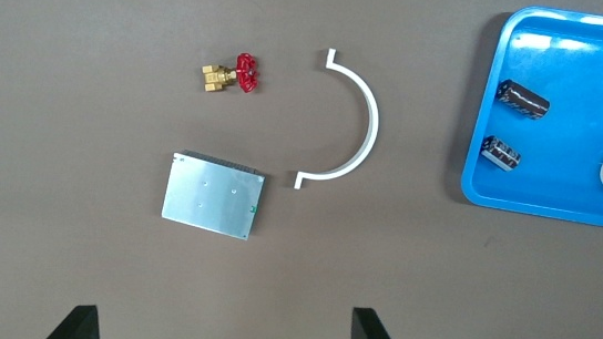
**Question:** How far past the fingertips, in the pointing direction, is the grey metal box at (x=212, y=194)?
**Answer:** 17.4 in.

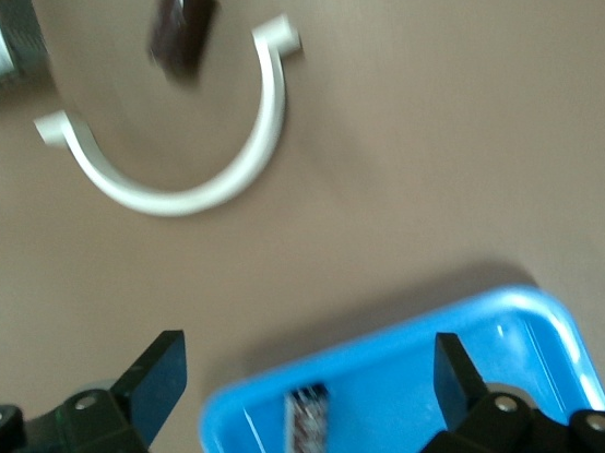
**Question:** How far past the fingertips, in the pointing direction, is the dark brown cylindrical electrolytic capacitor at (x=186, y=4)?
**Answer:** 5.3 in.

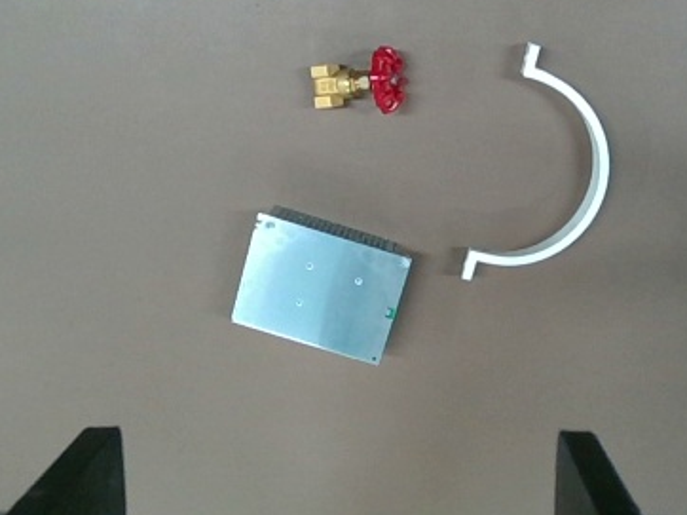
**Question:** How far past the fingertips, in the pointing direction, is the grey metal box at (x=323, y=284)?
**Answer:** 17.1 in.

